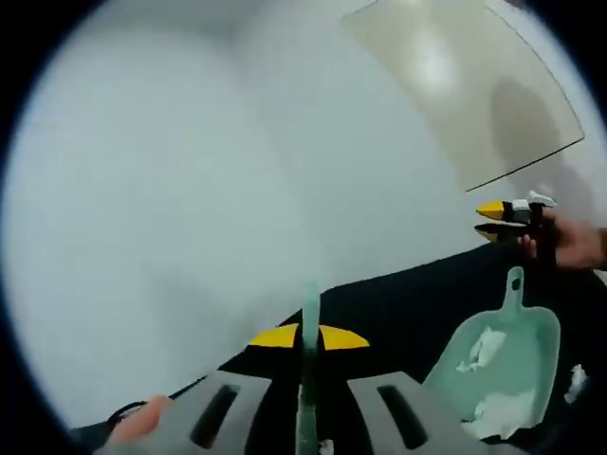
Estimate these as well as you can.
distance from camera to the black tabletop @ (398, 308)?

Estimated at 13.5 inches.

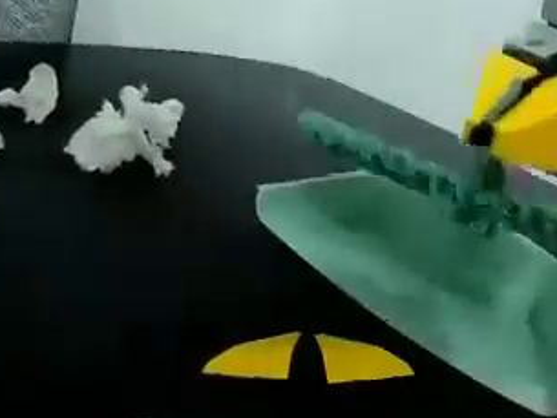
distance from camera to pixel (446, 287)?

Estimated at 7.5 inches.

